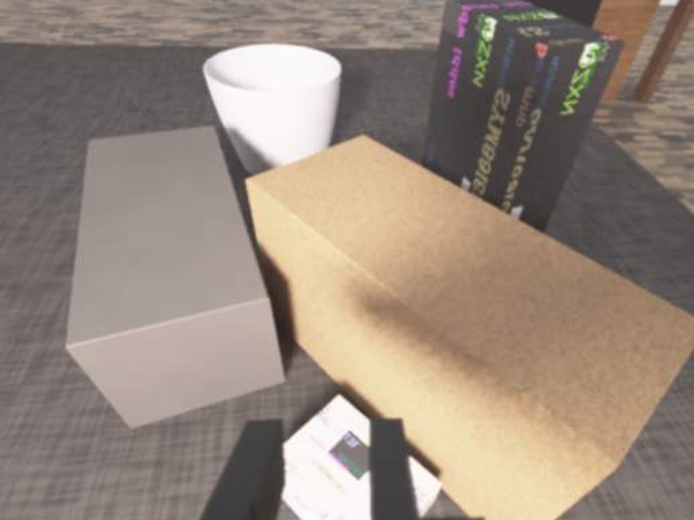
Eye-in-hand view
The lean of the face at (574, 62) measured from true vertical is 0°.
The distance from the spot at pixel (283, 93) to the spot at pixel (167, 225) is 20.7 cm.
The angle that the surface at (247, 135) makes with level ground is 79°.
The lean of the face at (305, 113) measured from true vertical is 8°.
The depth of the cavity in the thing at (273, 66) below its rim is 11.0 cm.
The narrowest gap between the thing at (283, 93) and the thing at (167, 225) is 4.6 cm.
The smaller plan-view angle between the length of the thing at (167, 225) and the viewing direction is 20°.
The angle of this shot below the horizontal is 42°.
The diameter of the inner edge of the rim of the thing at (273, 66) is 14.6 cm.
